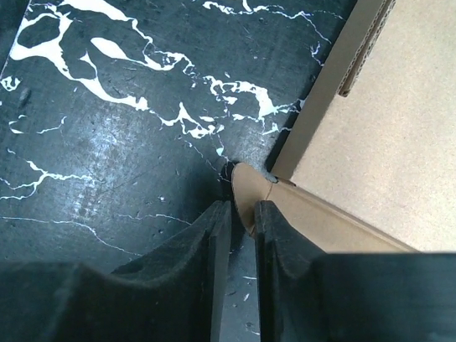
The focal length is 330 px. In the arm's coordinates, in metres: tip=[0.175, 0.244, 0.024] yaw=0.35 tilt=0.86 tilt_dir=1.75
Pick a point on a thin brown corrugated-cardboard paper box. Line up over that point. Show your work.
Thin brown corrugated-cardboard paper box: pixel (406, 141)
Going straight down, the gripper lands at: (238, 205)
Error right in the image: about 0.065 m
Error up in the image: about 0.029 m
Image right, in the arm's axes = (cos(yaw), sin(yaw)) = (cos(0.35), sin(0.35)) = (0.939, 0.343)
Image up, in the arm's axes = (-sin(yaw), cos(yaw)) = (-0.343, 0.939)
Move = error right * image right + error up * image up = 0.065 * (0.939, 0.343) + 0.029 * (-0.343, 0.939) = (0.051, 0.050) m
Target = tip + move = (0.175, 0.244) + (0.051, 0.050) = (0.226, 0.294) m
Length of the move = sqrt(0.051^2 + 0.050^2) = 0.071 m
Lined up before the move (within 0.02 m)? 0.071 >= 0.02, so no
